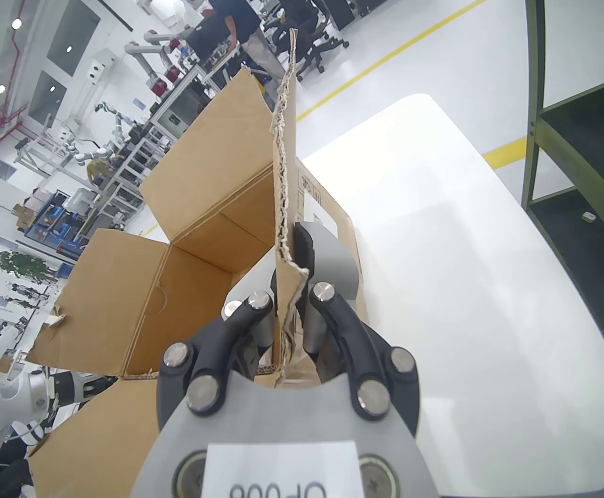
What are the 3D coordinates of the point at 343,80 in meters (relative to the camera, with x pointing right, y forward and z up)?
(0.532, 2.153, 1.642)

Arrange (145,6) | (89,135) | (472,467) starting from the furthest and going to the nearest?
(89,135) > (145,6) > (472,467)

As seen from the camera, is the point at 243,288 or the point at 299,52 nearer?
the point at 243,288

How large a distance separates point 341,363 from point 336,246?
0.051 meters

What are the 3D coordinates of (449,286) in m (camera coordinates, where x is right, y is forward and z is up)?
(0.186, 0.253, -0.048)

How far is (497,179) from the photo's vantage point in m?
0.270

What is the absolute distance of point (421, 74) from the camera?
4.966 feet

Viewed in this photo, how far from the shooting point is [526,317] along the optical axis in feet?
0.650

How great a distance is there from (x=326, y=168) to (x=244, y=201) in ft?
0.878

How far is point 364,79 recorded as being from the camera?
6.345ft

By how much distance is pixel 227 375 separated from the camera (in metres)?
0.064

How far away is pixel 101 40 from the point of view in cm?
400.1

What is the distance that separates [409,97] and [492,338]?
18.23 inches

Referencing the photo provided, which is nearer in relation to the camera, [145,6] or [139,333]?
[139,333]

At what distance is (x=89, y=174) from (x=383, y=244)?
18.478ft

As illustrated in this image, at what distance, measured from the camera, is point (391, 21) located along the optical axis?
212.8 centimetres

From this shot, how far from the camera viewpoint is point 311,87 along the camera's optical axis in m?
2.513

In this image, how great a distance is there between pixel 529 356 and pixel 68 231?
5894mm

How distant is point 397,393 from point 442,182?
0.347 m

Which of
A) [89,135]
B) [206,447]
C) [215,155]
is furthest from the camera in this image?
[89,135]

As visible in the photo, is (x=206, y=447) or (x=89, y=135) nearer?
(x=206, y=447)

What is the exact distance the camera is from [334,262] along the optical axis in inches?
3.96

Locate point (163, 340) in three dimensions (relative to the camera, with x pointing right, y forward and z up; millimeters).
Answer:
(-199, 355, -149)
